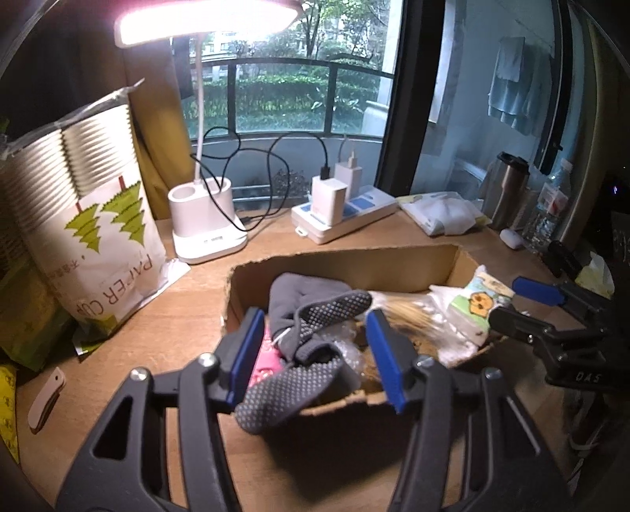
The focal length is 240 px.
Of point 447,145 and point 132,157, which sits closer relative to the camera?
point 132,157

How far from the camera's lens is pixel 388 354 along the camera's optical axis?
8.4 cm

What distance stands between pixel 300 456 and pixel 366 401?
83 millimetres

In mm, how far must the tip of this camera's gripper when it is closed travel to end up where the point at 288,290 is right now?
71

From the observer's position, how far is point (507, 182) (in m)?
0.36

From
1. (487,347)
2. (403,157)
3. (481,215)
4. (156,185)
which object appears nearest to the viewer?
(487,347)

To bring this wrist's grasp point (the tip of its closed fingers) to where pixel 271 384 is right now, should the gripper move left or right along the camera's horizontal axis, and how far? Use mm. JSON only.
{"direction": "left", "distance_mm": 24}

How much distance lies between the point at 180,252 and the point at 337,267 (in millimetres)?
203

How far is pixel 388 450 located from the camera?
0.14 m

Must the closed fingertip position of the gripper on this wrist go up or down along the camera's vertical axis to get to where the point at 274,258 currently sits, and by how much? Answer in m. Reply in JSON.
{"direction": "up", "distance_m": 0.031}

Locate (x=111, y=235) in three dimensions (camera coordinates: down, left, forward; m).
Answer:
(-0.017, 0.180, 0.159)

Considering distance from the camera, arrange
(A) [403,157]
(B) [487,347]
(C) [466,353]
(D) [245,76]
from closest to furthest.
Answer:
(B) [487,347] < (C) [466,353] < (D) [245,76] < (A) [403,157]

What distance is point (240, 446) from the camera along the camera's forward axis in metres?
0.14

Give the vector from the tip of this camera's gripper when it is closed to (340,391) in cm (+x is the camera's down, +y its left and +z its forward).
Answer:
(5.9, -1.9, 1.4)

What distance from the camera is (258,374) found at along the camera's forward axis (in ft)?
0.50

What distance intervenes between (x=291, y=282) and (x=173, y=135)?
0.25 meters

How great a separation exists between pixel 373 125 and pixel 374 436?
578 mm

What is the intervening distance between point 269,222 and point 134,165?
22.8cm

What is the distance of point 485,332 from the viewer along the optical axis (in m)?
0.15

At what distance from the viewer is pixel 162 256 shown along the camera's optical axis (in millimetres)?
242

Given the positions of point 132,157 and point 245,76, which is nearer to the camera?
point 132,157

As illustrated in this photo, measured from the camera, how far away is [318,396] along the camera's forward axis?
0.412 ft

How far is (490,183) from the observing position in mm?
405

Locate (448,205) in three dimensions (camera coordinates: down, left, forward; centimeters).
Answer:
(-9.4, -25.9, 40.5)

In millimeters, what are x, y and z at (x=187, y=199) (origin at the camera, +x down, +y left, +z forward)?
(-69, 160, 273)

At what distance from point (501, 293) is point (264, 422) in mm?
217
